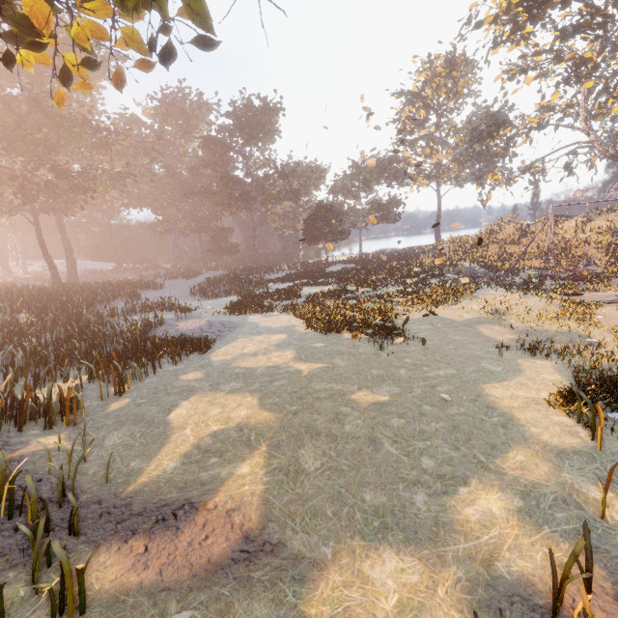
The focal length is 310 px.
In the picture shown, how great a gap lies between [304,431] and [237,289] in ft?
78.9

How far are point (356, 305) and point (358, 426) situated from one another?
11456 millimetres

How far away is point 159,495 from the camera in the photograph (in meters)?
5.77

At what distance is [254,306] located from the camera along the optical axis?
21.8 metres

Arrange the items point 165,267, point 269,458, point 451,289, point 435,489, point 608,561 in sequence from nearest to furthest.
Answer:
1. point 608,561
2. point 435,489
3. point 269,458
4. point 451,289
5. point 165,267

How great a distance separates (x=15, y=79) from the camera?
35.2 m

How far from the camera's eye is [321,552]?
4633 millimetres

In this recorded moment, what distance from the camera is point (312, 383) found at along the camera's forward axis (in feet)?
32.3

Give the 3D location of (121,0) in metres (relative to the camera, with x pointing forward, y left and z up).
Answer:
(4.64, 2.82, 4.63)

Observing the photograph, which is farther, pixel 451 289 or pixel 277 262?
pixel 277 262

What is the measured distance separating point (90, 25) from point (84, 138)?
38560 mm

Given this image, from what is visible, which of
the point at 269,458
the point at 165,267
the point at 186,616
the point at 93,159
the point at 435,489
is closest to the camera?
the point at 186,616

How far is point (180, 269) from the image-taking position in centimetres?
5828

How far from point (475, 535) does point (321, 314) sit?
12512 mm

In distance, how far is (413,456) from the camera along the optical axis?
6.48m

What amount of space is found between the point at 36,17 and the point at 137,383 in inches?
384

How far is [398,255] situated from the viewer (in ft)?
162

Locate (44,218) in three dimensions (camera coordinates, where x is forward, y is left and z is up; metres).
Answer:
(57.97, 49.55, 16.94)

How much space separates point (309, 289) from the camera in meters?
27.6

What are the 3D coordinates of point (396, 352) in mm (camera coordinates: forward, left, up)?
(11719, -3314, -1666)

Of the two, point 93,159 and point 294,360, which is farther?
point 93,159

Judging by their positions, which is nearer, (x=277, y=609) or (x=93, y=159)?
(x=277, y=609)

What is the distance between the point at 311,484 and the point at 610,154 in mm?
44900
